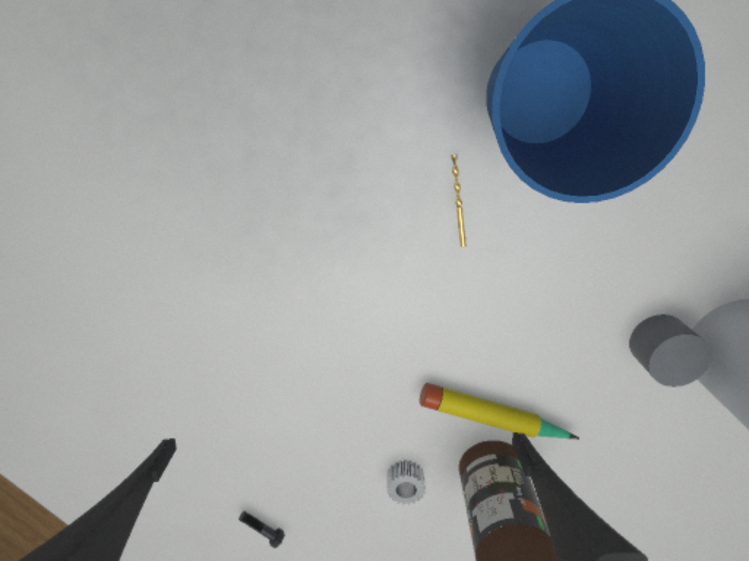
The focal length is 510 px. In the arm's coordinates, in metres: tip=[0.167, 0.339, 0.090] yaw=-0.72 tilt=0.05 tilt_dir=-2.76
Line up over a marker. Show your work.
Marker: pixel (489, 412)
Going straight down, the gripper lands at: (364, 252)
Error right in the picture ≈ 0.083 m
Error up in the picture ≈ -0.110 m
Picture right, in the arm's axes = (cos(yaw), sin(yaw)) = (cos(-0.72), sin(-0.72)) = (0.752, -0.659)
Picture up, in the arm's axes = (-sin(yaw), cos(yaw)) = (0.659, 0.752)
Move = error right × picture right + error up × picture up = 0.083 × (0.752, -0.659) + (-0.110) × (0.659, 0.752) = (-0.010, -0.137) m
New position = tip + move = (0.167, 0.339) + (-0.010, -0.137) = (0.157, 0.202) m
Length of the move = √((-0.010)² + (-0.137)²) = 0.137 m
Lined up to begin with (within 0.02 m)? 0.137 ≥ 0.02, so no
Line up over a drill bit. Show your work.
Drill bit: pixel (458, 203)
Going straight down, the gripper lands at: (364, 252)
Error right in the picture ≈ 0.057 m
Error up in the picture ≈ 0.032 m
Picture right, in the arm's axes = (cos(yaw), sin(yaw)) = (cos(-0.72), sin(-0.72)) = (0.752, -0.659)
Picture up, in the arm's axes = (-sin(yaw), cos(yaw)) = (0.659, 0.752)
Move = error right × picture right + error up × picture up = 0.057 × (0.752, -0.659) + 0.032 × (0.659, 0.752) = (0.064, -0.013) m
New position = tip + move = (0.167, 0.339) + (0.064, -0.013) = (0.231, 0.326) m
Length of the move = √(0.064² + (-0.013)²) = 0.065 m
Lined up to begin with (within 0.02 m)? 0.065 ≥ 0.02, so no
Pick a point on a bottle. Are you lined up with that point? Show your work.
Bottle: pixel (502, 506)
Going straight down, the gripper lands at: (364, 252)
Error right in the picture ≈ 0.085 m
Error up in the picture ≈ -0.147 m
Picture right, in the arm's axes = (cos(yaw), sin(yaw)) = (cos(-0.72), sin(-0.72)) = (0.752, -0.659)
Picture up, in the arm's axes = (-sin(yaw), cos(yaw)) = (0.659, 0.752)
Move = error right × picture right + error up × picture up = 0.085 × (0.752, -0.659) + (-0.147) × (0.659, 0.752) = (-0.033, -0.167) m
New position = tip + move = (0.167, 0.339) + (-0.033, -0.167) = (0.134, 0.172) m
Length of the move = √((-0.033)² + (-0.167)²) = 0.170 m
Lined up (within 0.02 m)? 0.170 ≥ 0.02, so no
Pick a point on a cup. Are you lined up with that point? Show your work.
Cup: pixel (597, 95)
Going straight down, the gripper lands at: (364, 252)
Error right in the picture ≈ 0.128 m
Error up in the picture ≈ 0.092 m
Picture right, in the arm's axes = (cos(yaw), sin(yaw)) = (cos(-0.72), sin(-0.72)) = (0.752, -0.659)
Picture up, in the arm's axes = (-sin(yaw), cos(yaw)) = (0.659, 0.752)
Move = error right × picture right + error up × picture up = 0.128 × (0.752, -0.659) + 0.092 × (0.659, 0.752) = (0.157, -0.015) m
New position = tip + move = (0.167, 0.339) + (0.157, -0.015) = (0.324, 0.324) m
Length of the move = √(0.157² + (-0.015)²) = 0.158 m
Lined up (within 0.02 m)? 0.158 ≥ 0.02, so no
